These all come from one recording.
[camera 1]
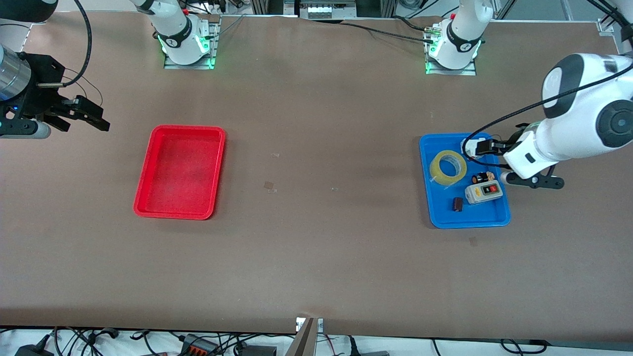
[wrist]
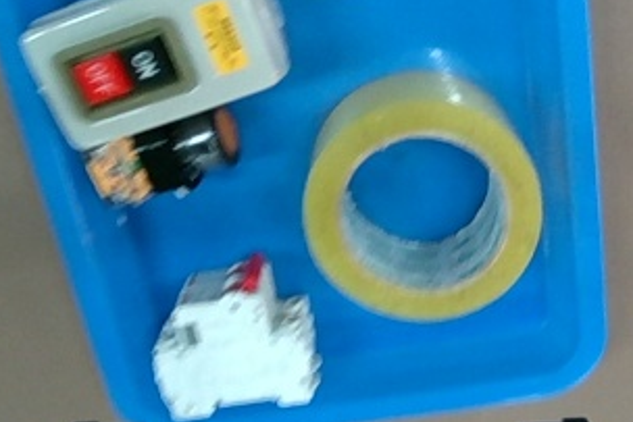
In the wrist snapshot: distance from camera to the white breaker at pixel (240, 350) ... 408 mm.
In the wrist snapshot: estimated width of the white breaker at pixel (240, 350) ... 80 mm.
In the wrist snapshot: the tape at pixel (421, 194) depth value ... 418 mm.
